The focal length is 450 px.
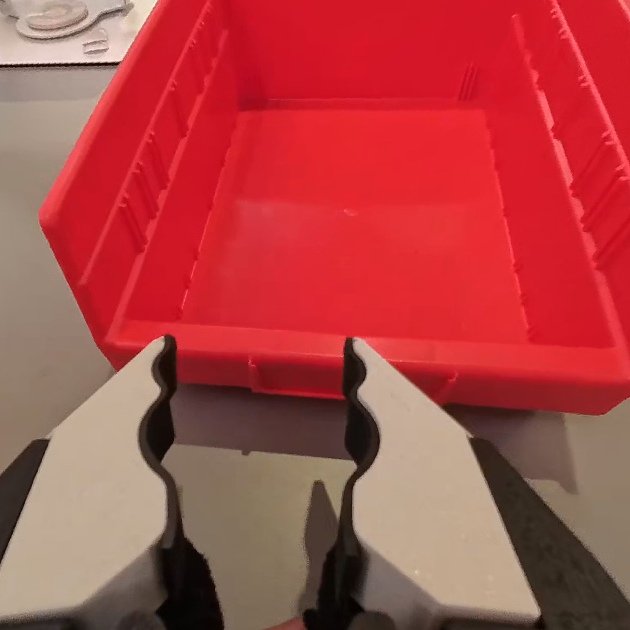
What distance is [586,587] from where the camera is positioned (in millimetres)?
63

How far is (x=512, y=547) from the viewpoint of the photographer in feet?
0.225

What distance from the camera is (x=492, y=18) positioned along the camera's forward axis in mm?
350

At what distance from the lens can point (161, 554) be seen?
0.205 ft

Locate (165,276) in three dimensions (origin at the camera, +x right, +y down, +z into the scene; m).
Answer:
(-0.079, -0.017, 0.229)

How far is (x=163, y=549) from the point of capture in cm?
6.3

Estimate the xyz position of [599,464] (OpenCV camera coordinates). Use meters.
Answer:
(0.122, 0.069, 0.203)

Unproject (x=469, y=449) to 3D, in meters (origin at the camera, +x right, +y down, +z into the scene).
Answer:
(0.030, 0.028, 0.089)

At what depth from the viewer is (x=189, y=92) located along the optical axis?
27.4 centimetres

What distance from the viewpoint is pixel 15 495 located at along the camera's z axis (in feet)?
0.225

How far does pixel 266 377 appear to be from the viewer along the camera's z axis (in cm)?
18.0

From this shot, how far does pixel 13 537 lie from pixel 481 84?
1.324 ft

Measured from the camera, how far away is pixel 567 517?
18.8cm
